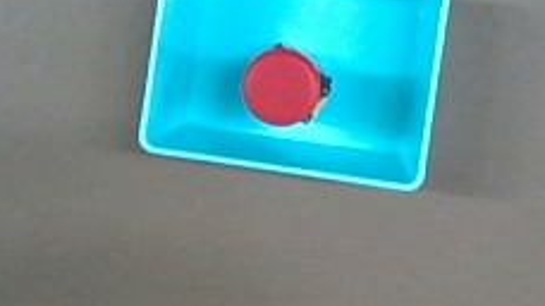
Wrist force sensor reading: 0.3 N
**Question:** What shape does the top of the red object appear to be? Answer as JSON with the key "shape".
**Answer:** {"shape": "circle"}

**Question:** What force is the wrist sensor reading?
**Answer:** 0.3 N

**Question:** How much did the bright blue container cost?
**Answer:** Can't tell from the photo.

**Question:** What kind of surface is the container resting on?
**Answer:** A plain grey surface.

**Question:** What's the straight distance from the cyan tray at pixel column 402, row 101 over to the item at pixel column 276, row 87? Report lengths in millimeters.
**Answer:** 102

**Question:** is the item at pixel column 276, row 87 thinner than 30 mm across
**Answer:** no

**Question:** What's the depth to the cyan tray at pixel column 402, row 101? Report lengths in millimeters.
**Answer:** 535

